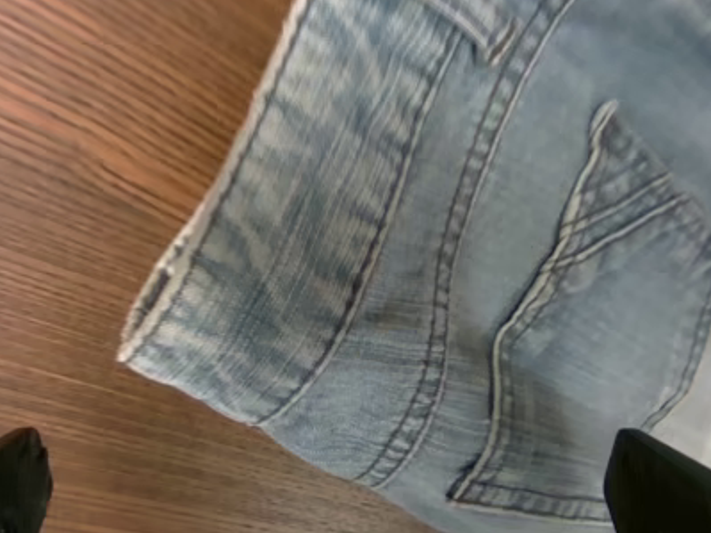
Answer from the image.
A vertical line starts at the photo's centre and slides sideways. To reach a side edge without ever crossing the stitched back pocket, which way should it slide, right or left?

Left.

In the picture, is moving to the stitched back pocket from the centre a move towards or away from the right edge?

Towards.

